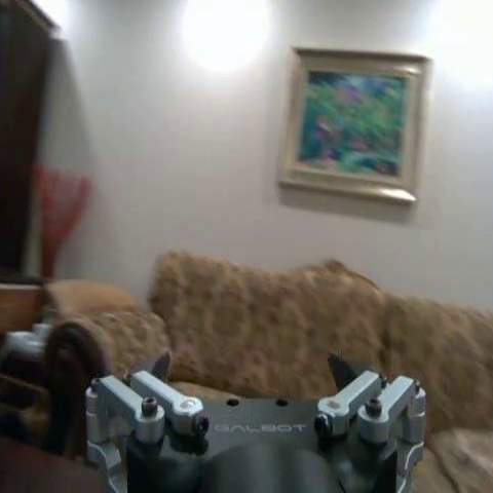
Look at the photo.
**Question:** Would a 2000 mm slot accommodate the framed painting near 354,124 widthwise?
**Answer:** Yes.

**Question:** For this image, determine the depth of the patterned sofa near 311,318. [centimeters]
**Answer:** That's 171.3 cm.

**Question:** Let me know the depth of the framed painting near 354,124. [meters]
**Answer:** Roughly 2.026 m.

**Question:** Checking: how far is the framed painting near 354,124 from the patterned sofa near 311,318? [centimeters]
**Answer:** I get 95.7 cm.

